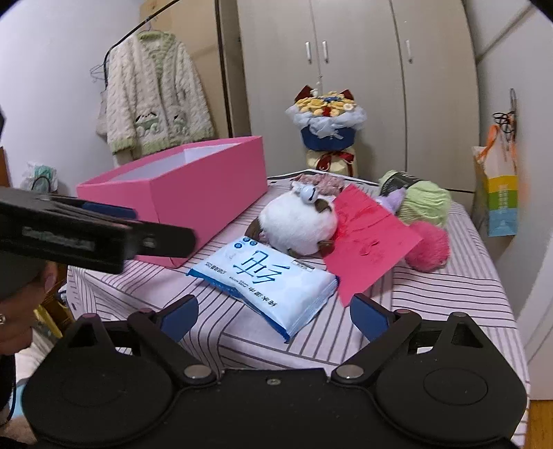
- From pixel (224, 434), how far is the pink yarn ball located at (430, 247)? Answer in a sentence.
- The 3D distance between pixel (224, 434) and the pink yarn ball located at (430, 247) comes to 0.263 m.
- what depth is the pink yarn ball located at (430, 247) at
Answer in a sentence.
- The depth of the pink yarn ball located at (430, 247) is 0.233 m.
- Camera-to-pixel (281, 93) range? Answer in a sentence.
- From the viewpoint of this photo, pixel (281, 93) is 1.031 m away.
